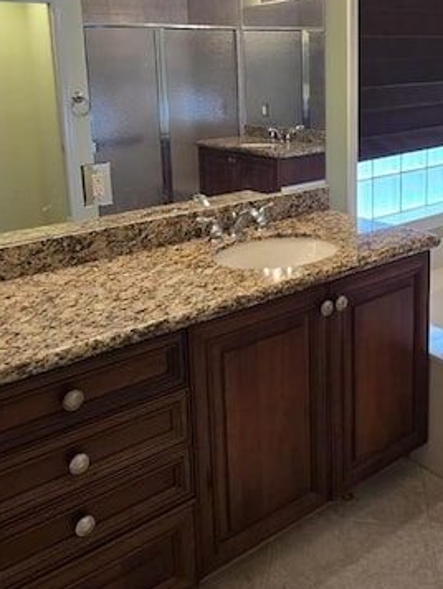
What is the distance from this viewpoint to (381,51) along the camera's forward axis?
232 cm

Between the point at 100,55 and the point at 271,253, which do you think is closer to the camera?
the point at 100,55

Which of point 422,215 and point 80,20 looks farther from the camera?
point 422,215

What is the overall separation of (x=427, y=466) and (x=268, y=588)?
76 cm

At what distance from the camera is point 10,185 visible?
161 centimetres

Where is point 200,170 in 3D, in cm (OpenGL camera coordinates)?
(-7, 43, -196)

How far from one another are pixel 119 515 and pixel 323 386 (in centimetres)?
65

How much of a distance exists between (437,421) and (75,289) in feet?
4.46

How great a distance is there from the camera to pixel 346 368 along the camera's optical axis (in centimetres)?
185

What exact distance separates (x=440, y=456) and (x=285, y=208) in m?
1.03

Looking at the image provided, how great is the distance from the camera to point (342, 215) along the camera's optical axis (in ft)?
7.26

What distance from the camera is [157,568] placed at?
162cm

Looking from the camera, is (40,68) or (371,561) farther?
(371,561)

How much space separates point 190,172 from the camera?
194 centimetres

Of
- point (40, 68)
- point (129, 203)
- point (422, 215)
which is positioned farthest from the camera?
point (422, 215)

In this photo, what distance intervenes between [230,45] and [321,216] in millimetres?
719

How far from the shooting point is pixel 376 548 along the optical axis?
1.96m

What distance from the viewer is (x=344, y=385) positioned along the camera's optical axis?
1860 millimetres

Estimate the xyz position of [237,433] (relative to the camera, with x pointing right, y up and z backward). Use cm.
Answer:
(5, -34, -166)

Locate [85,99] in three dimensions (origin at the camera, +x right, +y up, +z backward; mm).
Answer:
(-392, 571, -1656)

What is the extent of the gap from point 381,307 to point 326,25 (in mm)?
1061

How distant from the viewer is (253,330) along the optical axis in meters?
1.59

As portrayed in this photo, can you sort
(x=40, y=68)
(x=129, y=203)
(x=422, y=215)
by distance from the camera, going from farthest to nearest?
1. (x=422, y=215)
2. (x=129, y=203)
3. (x=40, y=68)
